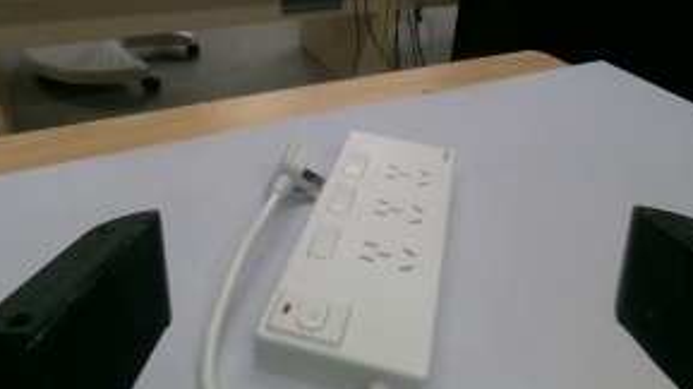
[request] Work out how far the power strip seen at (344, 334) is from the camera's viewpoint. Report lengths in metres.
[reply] It's about 0.256 metres away.
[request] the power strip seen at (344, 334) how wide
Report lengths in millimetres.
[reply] About 83 millimetres.
